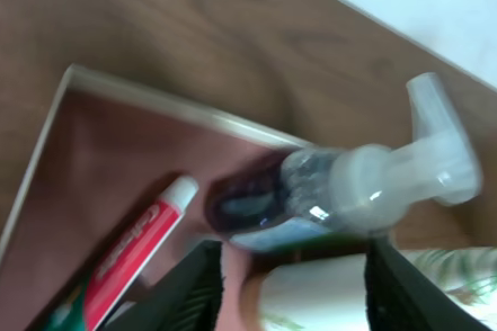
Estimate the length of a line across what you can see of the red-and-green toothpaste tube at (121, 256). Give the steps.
Real size ≈ 2.0 cm
Endpoints: (111, 248), (139, 272)
Apparent size = √((139 - 111)² + (272 - 248)²) = 37 px
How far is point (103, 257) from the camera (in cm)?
19.8
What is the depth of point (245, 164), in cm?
22.9
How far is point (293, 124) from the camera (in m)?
0.340
